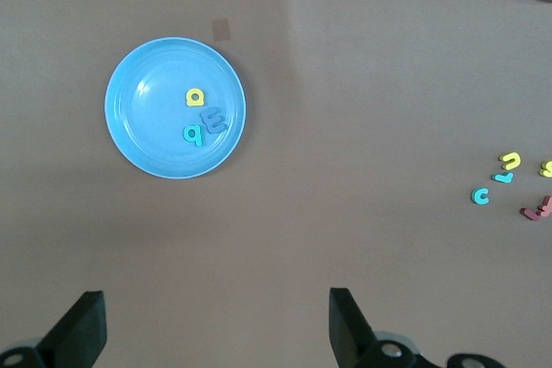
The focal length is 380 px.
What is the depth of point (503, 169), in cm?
56.9
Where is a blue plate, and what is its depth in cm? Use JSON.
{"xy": [152, 131], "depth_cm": 55.1}
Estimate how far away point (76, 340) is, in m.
0.123
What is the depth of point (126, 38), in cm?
53.7
